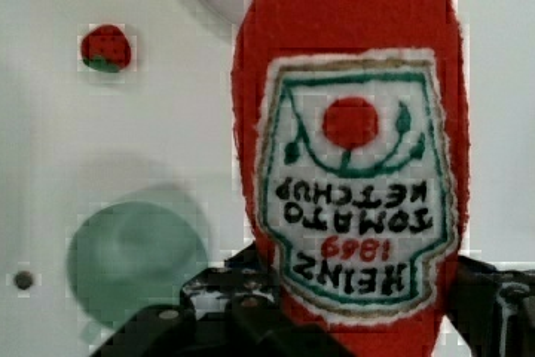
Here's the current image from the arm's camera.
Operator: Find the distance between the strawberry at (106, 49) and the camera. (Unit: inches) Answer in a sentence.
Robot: The camera sees the strawberry at (106, 49) at a depth of 16.9 inches.
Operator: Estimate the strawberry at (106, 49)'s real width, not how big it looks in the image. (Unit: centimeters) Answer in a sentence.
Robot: Side to side, the width of the strawberry at (106, 49) is about 4.6 centimeters.
